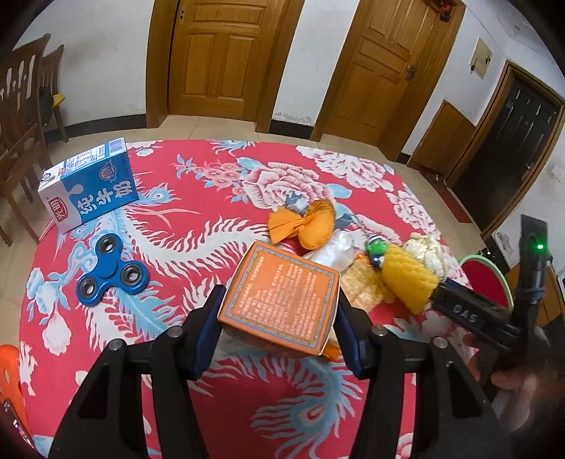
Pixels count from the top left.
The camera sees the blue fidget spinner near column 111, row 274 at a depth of 13.6 centimeters.
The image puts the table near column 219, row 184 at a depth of 24.5 centimeters.
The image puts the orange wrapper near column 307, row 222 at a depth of 19.5 centimeters.
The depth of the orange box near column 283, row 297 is 9.1 centimeters.
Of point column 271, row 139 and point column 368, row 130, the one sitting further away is point column 368, row 130.
